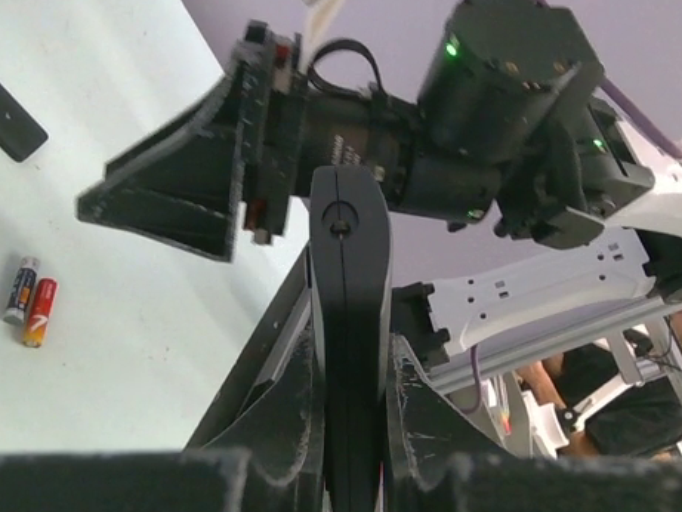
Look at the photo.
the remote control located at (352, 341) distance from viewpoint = 9.6 cm
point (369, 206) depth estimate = 10.0 cm
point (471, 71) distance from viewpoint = 23.1 cm
